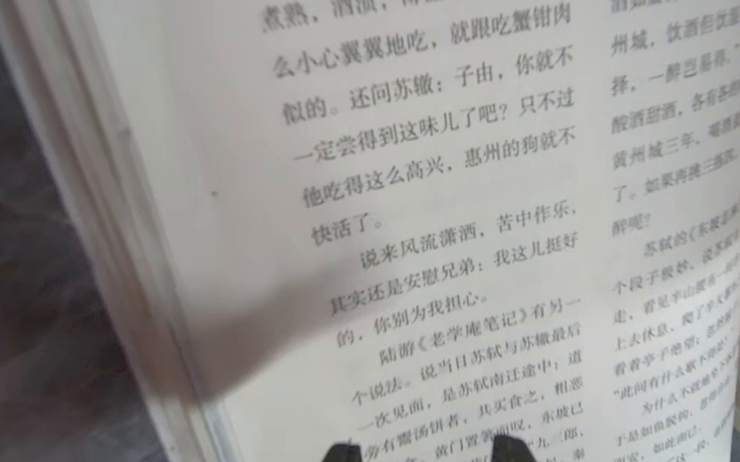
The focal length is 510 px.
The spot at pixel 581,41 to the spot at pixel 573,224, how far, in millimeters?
41 millimetres.
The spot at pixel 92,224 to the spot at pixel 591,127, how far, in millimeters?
103 millimetres.
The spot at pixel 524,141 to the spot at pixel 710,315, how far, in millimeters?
87 millimetres.
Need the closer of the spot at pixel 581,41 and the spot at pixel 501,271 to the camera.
The spot at pixel 581,41.
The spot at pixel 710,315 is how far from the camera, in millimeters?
144 millimetres.
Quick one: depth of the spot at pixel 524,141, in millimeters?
107 millimetres.
